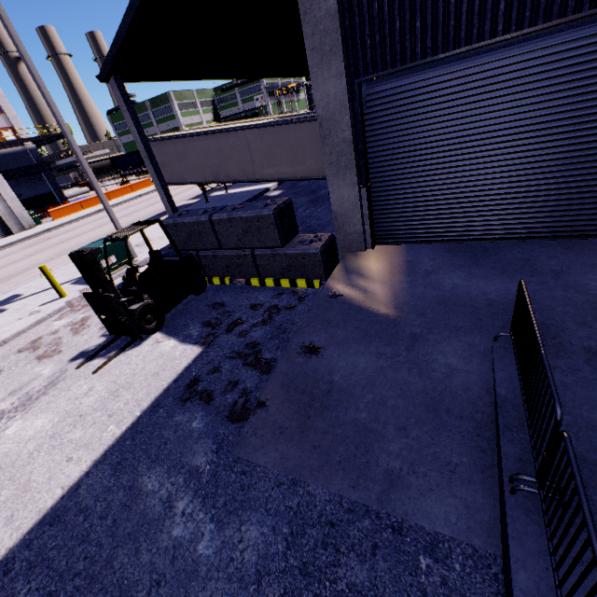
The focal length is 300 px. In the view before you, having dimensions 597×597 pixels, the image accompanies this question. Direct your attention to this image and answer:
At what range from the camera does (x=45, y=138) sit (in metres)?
33.1

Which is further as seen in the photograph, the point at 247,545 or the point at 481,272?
the point at 481,272

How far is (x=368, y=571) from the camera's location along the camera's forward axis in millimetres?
2672

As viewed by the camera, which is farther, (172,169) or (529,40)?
(172,169)

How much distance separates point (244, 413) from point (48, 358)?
19.2 ft

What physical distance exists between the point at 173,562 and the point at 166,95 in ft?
293

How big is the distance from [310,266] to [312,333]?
2545 millimetres

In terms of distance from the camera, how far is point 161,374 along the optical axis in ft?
18.7

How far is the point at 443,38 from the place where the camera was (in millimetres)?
4895

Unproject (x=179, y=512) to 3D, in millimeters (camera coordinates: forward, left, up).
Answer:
(3465, 1381, -2485)

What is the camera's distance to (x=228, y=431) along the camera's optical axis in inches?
168

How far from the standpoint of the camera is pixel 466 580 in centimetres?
249

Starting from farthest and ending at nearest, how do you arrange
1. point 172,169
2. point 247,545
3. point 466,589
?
point 172,169 > point 247,545 > point 466,589

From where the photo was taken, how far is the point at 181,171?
18828 mm

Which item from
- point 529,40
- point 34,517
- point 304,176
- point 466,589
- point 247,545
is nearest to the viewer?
point 466,589

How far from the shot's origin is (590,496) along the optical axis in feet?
8.11

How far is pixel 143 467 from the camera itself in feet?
13.4

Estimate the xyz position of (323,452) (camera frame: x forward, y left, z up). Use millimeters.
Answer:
(3633, -301, -1879)

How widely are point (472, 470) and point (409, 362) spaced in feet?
4.78

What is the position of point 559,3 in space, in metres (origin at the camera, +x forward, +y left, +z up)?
(4.21, -3.68, 4.17)

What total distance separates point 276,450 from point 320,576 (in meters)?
1.34

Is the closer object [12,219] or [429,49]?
[429,49]

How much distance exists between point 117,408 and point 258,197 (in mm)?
15580
